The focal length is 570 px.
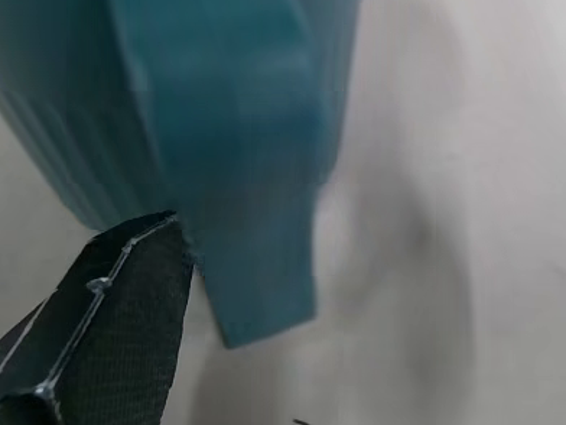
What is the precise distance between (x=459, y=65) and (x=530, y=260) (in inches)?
2.40

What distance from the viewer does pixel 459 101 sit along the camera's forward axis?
0.144 m

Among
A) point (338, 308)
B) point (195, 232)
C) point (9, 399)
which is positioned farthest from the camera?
point (338, 308)

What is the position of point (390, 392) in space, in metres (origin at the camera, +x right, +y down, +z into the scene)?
(0.020, 0.032, 0.105)

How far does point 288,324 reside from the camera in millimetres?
108

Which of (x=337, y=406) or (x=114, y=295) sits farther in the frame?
(x=337, y=406)

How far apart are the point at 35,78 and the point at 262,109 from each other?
39 millimetres

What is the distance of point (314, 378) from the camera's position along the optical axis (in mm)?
106

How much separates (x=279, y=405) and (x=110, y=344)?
43mm

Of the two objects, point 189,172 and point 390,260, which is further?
point 390,260

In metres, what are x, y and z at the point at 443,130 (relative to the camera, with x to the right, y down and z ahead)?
(0.040, -0.020, 0.139)

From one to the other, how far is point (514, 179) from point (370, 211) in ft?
0.121

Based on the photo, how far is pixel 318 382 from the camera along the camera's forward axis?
10.5cm

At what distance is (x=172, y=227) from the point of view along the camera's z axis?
3.18 inches

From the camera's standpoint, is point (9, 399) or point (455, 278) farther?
point (455, 278)

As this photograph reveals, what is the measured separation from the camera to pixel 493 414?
0.102 meters

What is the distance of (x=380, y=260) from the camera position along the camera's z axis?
4.67 inches

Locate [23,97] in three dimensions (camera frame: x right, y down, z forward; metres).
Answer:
(-0.039, -0.017, 0.088)

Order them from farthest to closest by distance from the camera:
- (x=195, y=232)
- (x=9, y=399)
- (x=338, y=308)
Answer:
(x=338, y=308), (x=195, y=232), (x=9, y=399)

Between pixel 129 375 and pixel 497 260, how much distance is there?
0.079m

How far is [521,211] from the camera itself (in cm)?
12.6

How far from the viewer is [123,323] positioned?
0.073 metres
